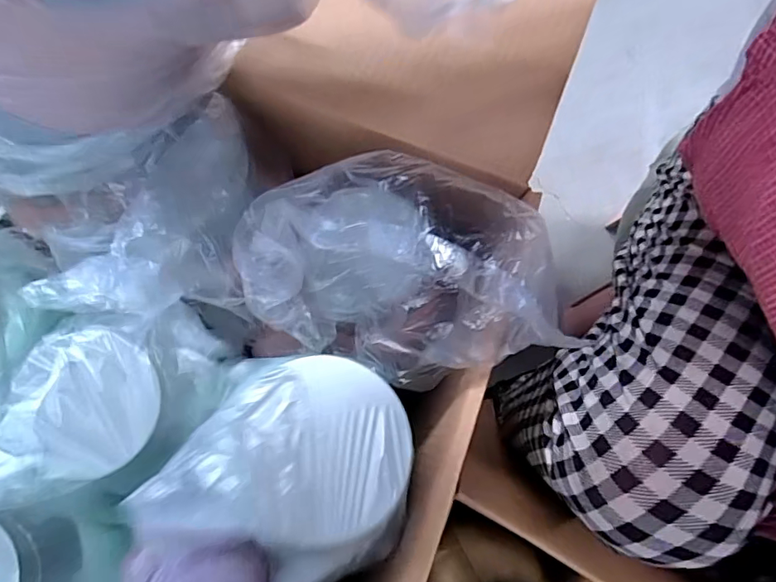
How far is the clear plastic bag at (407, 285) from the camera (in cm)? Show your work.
Edges: (234, 265), (555, 267)
Real span ≈ 22.2 cm
Span in the image = √((555 - 234)² + (267 - 265)²) = 321 px
Focal length ≈ 490 px
Distance = focal length · real span / span in the image = 490 · 22.2 / 321 = 33.9 cm
